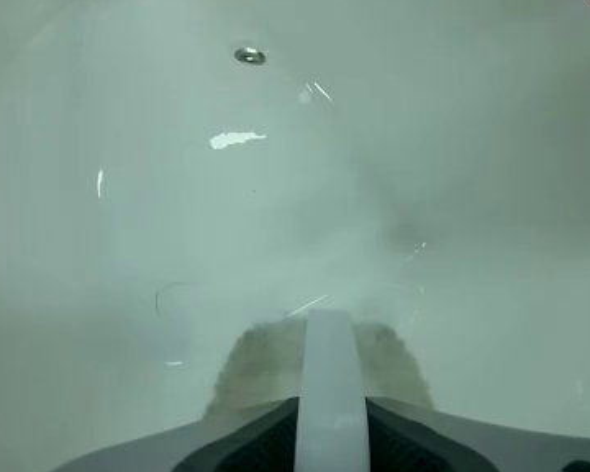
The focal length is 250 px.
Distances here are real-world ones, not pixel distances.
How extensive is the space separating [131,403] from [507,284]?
0.492m

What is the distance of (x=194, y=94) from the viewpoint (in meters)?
0.390

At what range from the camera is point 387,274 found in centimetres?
33.7

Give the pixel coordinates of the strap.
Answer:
(330, 428)

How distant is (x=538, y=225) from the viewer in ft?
0.821

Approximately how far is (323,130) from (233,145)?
16.5 cm

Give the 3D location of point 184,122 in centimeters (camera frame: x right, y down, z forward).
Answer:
(-16.8, -17.6, 36.1)

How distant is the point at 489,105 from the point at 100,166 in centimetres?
52.9

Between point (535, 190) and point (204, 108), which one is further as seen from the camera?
point (204, 108)

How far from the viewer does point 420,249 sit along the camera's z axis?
0.351 metres

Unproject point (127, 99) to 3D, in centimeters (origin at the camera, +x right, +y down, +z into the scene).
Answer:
(-26.4, -22.3, 34.5)

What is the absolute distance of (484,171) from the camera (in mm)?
300

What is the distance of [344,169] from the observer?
40.9 centimetres

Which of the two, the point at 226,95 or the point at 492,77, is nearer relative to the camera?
the point at 492,77

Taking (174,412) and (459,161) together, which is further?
(459,161)

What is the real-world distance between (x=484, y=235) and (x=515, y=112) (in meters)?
0.181

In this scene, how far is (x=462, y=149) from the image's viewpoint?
319 mm

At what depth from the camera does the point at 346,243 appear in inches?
13.84
